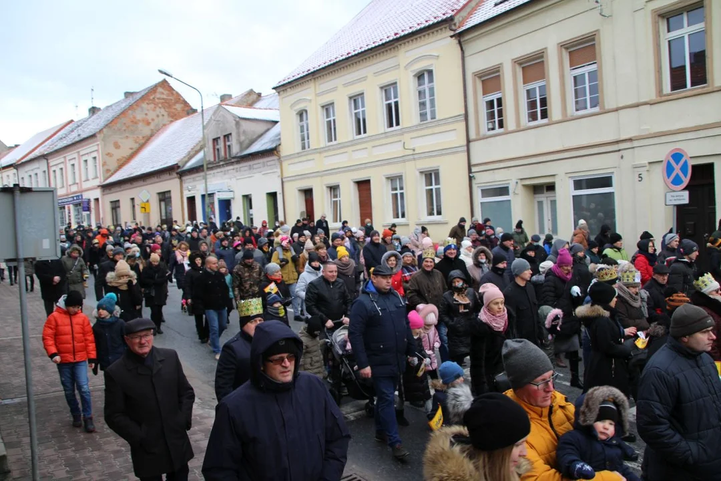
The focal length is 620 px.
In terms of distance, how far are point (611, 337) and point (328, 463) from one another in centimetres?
355

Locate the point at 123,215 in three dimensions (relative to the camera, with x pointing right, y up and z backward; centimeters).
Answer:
(-1774, 187, -4622)

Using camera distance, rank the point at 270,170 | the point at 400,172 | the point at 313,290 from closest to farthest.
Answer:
the point at 313,290 → the point at 400,172 → the point at 270,170

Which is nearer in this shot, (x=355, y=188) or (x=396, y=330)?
(x=396, y=330)

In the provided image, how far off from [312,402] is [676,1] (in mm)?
15142

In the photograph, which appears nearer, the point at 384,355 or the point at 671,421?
the point at 671,421

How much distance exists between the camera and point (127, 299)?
34.9 feet

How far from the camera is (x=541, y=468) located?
3.03 meters

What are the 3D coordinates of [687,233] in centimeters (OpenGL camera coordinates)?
(802, 17, -1514)

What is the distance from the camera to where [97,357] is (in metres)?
7.62

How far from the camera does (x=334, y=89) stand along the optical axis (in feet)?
85.5

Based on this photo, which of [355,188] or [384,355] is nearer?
[384,355]

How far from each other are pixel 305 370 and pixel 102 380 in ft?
13.4

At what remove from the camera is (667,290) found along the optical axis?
23.0 ft

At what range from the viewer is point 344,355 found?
7352mm

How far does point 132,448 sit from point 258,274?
19.9 feet

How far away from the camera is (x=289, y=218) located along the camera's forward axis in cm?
2931

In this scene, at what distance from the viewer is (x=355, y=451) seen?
637 centimetres

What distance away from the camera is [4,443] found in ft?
22.2

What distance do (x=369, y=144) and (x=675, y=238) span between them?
15182mm

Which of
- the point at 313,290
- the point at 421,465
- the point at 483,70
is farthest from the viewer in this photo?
the point at 483,70

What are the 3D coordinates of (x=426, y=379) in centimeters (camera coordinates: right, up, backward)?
(75, -156, -698)

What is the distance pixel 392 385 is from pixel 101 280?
9.05 metres
